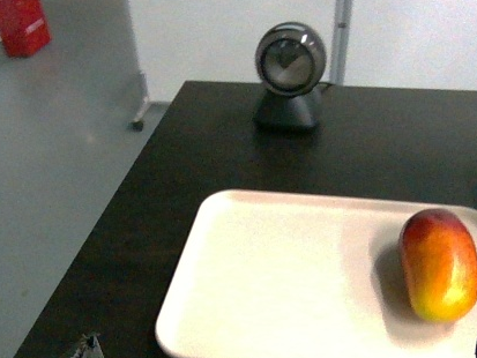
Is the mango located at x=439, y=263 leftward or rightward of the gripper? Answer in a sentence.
For alignment with the mango located at x=439, y=263, the direction of travel is right.

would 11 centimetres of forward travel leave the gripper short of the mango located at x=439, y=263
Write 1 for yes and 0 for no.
1

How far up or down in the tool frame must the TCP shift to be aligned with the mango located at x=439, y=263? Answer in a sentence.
The up/down offset of the mango located at x=439, y=263 from the tool axis, in the gripper frame, is 13.2 centimetres down.

